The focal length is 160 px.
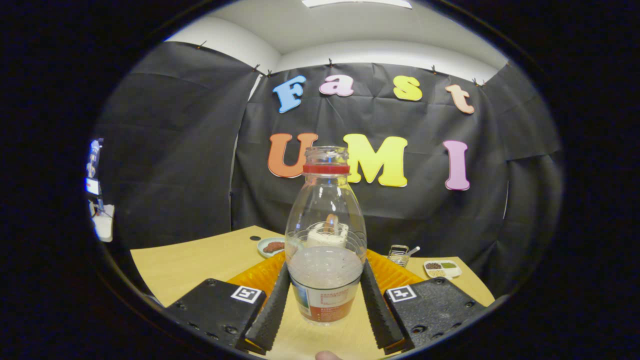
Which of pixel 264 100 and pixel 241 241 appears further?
pixel 264 100

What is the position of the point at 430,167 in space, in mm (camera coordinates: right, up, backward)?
(530, 109, -692)

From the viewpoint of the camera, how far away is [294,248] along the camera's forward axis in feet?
0.329

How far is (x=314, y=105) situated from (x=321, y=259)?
43.11 inches

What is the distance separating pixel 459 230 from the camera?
60.6 centimetres

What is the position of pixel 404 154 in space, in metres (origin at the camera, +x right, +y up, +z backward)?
(0.402, 0.182, -0.747)

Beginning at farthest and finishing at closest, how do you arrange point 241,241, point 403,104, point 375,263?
point 403,104 → point 241,241 → point 375,263

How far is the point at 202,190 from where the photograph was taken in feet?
2.927

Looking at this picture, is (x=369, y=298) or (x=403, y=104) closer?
(x=369, y=298)

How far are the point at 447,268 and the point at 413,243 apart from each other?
26.6cm

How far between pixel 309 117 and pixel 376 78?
57.3cm

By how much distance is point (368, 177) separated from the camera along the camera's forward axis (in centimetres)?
79.3

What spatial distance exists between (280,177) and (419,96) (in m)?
1.060

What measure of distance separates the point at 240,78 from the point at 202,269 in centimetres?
165.0

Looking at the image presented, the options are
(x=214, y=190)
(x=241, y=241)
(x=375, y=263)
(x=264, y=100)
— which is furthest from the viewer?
(x=264, y=100)

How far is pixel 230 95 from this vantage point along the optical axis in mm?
1003

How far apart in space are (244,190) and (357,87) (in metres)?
1.119

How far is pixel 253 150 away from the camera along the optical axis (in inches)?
42.33

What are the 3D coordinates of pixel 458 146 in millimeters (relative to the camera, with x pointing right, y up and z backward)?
(724, 245, -638)

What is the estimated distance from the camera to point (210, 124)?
35.79 inches

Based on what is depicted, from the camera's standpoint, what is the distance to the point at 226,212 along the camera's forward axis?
1.062 m

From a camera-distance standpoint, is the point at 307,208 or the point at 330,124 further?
the point at 330,124

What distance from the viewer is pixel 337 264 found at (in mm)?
93
